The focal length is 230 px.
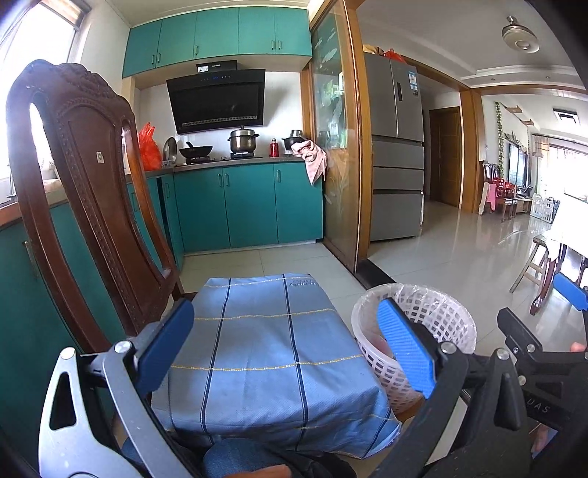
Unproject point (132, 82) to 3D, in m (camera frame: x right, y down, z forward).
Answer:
(-1.366, -1.382, 1.308)

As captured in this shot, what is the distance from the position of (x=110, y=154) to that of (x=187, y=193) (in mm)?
1387

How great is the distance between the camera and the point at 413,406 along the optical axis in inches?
12.56

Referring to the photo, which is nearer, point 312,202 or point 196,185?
point 196,185

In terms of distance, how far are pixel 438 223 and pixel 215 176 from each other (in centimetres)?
277.6

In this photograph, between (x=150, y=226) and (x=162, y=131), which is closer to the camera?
(x=150, y=226)

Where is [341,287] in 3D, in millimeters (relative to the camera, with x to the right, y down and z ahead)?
(348, 307, 1342)

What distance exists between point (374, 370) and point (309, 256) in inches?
58.04

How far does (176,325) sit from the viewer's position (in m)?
0.092

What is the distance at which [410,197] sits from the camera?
6.163 feet

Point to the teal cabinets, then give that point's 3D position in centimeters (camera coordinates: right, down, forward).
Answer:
(243, 206), at (-33.6, -24.8, 177.7)

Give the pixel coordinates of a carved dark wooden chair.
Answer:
[85, 177]

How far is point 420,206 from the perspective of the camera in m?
1.936

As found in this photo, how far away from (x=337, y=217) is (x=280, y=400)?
1.524 meters

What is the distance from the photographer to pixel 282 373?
32.6 centimetres

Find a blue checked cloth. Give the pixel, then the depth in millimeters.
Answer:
(265,349), 381 millimeters

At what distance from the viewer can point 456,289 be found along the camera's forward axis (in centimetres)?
117.6

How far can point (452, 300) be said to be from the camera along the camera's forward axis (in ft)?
1.294

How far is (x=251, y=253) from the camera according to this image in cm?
187.0

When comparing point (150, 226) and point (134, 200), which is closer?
point (150, 226)
